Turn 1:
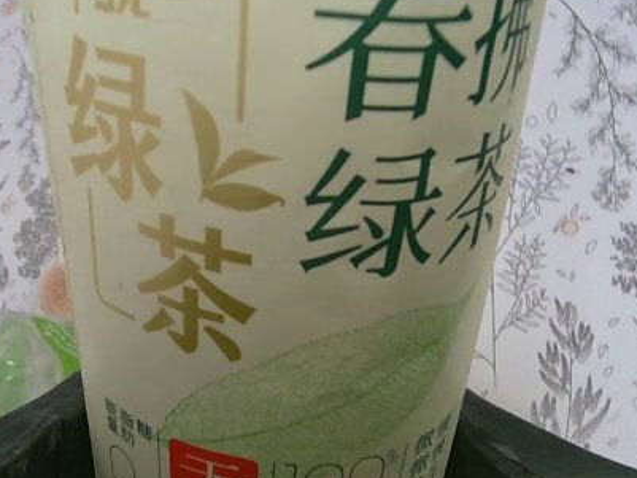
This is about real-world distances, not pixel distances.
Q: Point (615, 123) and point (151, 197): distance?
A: approximately 33.6 centimeters
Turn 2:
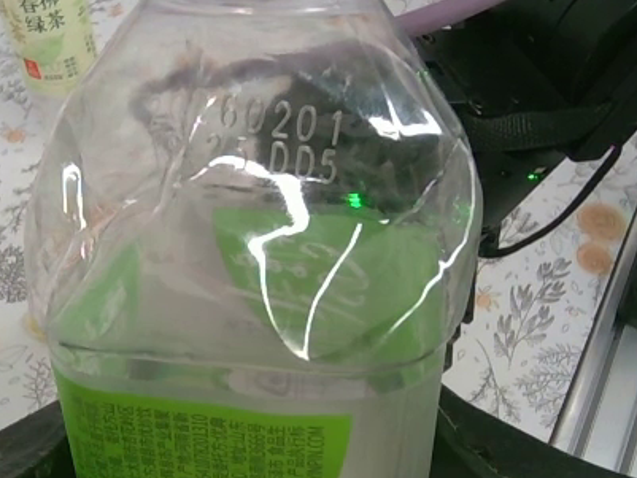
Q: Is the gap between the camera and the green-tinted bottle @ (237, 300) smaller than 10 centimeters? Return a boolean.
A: true
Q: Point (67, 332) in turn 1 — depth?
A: approximately 34.1 centimeters
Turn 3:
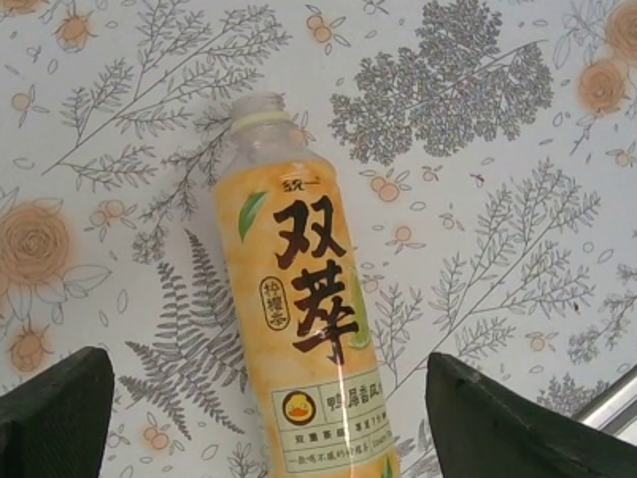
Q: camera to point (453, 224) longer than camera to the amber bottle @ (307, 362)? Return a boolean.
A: true
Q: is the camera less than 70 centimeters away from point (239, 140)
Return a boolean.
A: true
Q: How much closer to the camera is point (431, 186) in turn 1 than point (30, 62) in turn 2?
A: 38.7 centimeters
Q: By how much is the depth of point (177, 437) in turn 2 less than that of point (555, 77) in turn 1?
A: 27.9 centimeters
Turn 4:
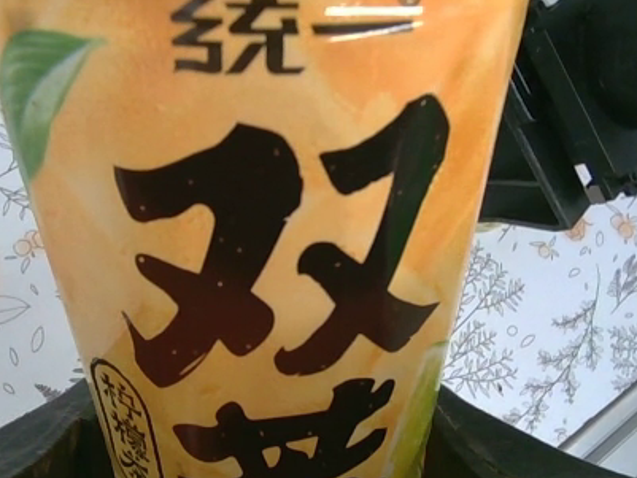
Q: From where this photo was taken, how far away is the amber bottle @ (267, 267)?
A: approximately 6.0 centimeters
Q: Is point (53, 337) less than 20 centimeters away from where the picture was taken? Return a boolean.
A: false
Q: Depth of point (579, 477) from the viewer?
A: approximately 7.8 centimeters
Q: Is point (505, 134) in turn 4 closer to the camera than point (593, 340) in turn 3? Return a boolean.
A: true
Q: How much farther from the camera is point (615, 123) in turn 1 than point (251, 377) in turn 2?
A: 26.8 centimeters
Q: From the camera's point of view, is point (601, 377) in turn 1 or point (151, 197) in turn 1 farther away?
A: point (601, 377) in turn 1
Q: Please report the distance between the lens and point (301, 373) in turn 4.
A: approximately 6.7 centimeters
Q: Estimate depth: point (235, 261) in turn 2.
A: approximately 7.7 centimeters
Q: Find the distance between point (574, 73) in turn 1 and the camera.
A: approximately 35.7 centimeters
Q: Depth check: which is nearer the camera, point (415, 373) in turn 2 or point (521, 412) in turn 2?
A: point (415, 373) in turn 2
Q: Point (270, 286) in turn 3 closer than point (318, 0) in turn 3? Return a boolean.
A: true
